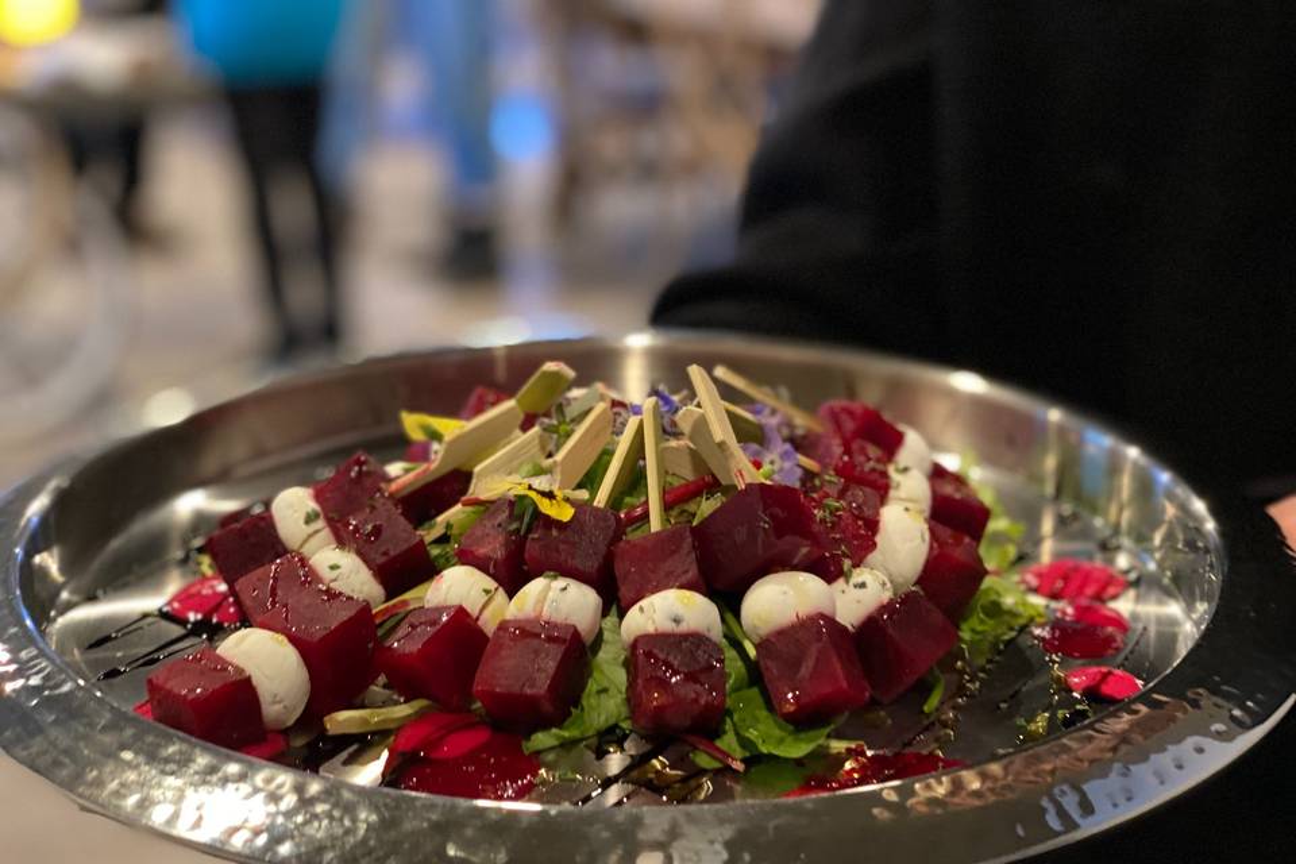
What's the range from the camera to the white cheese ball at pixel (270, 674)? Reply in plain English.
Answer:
36 centimeters, roughly.
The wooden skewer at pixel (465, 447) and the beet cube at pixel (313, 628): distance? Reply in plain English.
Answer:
About 6 centimeters, straight-line.
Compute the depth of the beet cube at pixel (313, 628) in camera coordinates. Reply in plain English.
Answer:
Depth: 36 centimeters.
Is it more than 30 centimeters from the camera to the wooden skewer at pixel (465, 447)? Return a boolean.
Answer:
true
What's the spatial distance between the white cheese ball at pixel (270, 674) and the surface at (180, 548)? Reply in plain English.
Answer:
They're about 10 centimeters apart.
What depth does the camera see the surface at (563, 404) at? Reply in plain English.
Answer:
About 42 centimeters from the camera.
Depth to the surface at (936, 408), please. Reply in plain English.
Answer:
Approximately 50 centimeters.
